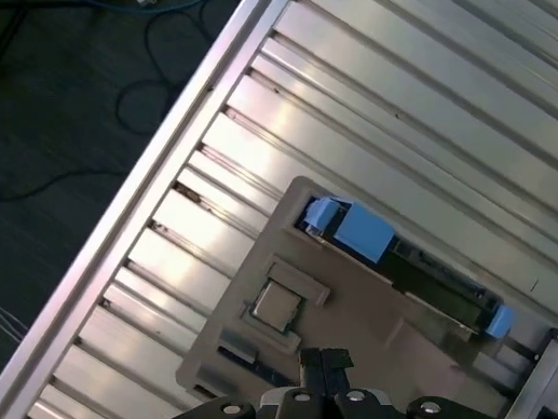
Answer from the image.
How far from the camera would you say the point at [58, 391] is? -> Its depth is about 14.8 inches.
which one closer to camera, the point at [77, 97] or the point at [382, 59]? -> The point at [382, 59] is in front.
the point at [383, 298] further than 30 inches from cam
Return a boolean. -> false
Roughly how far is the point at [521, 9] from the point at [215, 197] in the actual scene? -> Around 12.9 inches, point to point.
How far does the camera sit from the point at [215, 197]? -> Somewhere near 14.9 inches.
